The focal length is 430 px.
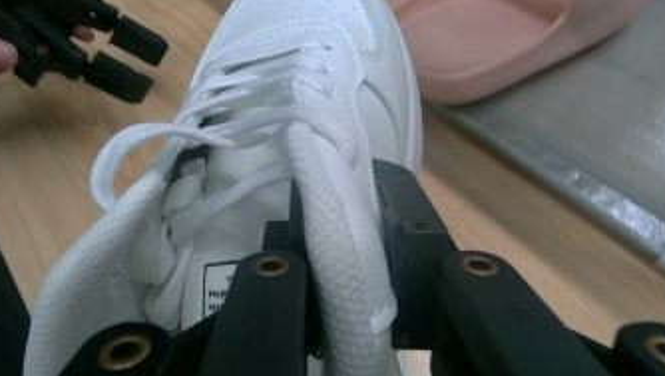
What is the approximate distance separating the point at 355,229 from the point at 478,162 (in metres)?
0.248

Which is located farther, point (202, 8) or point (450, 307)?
point (202, 8)

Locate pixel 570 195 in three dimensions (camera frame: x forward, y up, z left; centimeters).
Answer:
(28.4, -0.5, -15.2)

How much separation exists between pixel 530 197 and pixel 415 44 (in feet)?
0.439

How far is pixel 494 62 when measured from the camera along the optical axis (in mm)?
305

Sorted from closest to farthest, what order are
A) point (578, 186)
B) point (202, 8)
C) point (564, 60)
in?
1. point (578, 186)
2. point (564, 60)
3. point (202, 8)

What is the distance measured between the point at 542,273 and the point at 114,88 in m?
0.296

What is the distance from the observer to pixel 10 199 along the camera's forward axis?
307mm

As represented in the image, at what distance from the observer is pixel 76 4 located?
0.961 ft

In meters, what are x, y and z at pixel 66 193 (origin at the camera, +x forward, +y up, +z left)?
(0.308, -0.004, 0.195)

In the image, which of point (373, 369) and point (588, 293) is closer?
point (373, 369)

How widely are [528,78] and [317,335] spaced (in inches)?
12.76

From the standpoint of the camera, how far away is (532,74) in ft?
1.116

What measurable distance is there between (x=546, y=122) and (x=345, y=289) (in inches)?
11.55

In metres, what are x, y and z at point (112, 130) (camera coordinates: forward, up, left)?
(0.337, 0.046, 0.177)

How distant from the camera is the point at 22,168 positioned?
0.322 m

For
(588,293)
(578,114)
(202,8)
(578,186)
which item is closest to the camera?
(588,293)

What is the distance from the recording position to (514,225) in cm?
28.0

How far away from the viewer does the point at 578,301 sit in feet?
0.834

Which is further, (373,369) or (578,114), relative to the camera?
(578,114)

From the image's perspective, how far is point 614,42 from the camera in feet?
1.158

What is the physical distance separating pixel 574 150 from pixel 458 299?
0.923 feet

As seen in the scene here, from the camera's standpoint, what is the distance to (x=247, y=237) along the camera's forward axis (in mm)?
110
